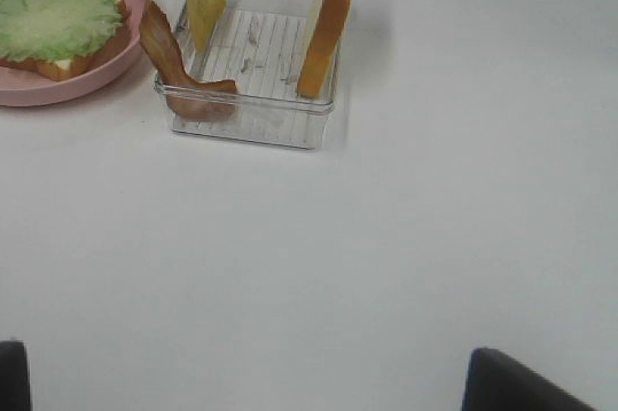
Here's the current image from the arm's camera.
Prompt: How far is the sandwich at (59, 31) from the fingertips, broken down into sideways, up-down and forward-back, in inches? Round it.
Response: left 6 inches, up 2 inches, forward 16 inches

